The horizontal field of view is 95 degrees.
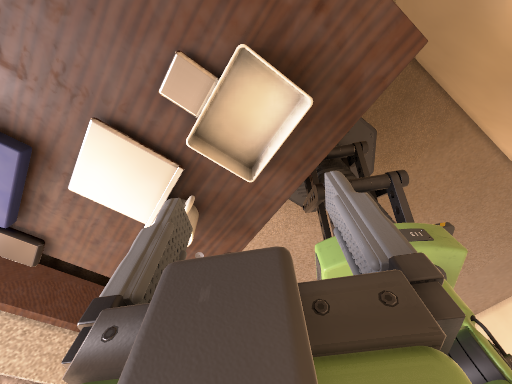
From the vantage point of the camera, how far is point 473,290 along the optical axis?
6.782 ft

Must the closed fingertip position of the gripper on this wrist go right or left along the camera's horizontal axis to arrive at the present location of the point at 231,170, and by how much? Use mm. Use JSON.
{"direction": "left", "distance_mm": 44}

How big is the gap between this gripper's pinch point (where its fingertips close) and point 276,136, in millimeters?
308

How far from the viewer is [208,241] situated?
1.931 ft

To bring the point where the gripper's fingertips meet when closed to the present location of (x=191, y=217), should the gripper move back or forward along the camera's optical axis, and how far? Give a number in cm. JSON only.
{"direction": "forward", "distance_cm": 33.4}

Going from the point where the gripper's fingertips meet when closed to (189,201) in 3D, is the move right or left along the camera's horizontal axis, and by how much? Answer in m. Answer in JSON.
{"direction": "left", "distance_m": 0.132}

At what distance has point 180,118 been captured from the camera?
17.04 inches

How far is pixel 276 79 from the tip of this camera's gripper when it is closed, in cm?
31.5

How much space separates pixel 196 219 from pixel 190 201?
66mm

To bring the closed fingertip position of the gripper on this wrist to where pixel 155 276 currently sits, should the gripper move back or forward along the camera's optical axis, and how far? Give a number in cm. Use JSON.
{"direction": "back", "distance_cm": 4.8}

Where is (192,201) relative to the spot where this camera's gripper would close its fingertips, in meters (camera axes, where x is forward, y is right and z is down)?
(0.310, -0.127, 0.012)

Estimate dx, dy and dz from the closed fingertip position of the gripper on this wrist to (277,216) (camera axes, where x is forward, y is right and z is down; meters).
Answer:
(1.446, 0.149, 0.162)

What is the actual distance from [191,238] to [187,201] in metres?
0.079

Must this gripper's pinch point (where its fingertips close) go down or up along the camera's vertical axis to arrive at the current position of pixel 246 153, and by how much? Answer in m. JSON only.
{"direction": "up", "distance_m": 0.084}

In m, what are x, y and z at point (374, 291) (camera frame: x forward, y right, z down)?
(0.064, 0.033, 0.027)

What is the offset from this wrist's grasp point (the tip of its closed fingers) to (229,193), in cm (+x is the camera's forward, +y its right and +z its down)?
(36.0, -5.8, -0.4)

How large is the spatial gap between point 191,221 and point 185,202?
5.2cm

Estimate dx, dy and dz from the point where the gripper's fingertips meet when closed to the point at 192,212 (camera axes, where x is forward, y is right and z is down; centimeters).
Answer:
(34.8, -13.7, 3.7)

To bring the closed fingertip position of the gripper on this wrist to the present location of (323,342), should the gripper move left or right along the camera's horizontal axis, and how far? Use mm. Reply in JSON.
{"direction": "right", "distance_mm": 17}

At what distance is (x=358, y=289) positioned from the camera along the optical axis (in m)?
0.065
